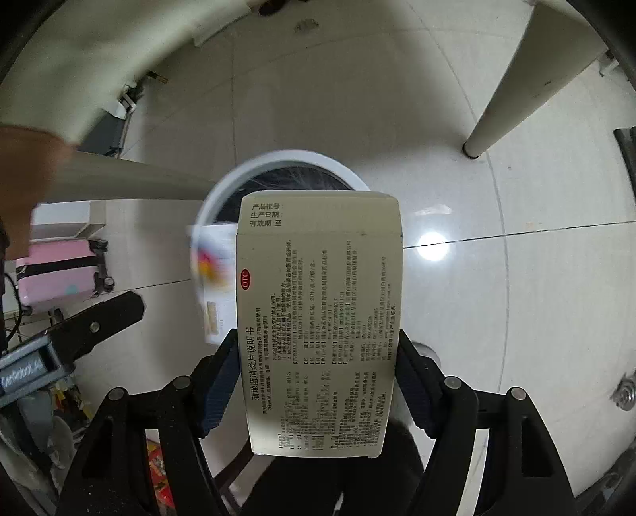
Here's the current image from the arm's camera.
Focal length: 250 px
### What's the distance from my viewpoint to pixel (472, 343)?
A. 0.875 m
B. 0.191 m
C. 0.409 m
C

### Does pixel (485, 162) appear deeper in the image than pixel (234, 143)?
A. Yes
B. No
B

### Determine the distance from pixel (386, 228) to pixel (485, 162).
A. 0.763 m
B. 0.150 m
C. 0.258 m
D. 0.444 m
D

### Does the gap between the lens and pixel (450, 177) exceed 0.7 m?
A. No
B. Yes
A

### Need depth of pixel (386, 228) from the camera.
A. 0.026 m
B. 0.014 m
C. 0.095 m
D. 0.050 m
C

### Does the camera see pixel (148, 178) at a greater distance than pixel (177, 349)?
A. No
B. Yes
A

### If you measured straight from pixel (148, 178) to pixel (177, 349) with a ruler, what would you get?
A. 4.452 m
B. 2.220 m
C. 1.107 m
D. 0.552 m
D

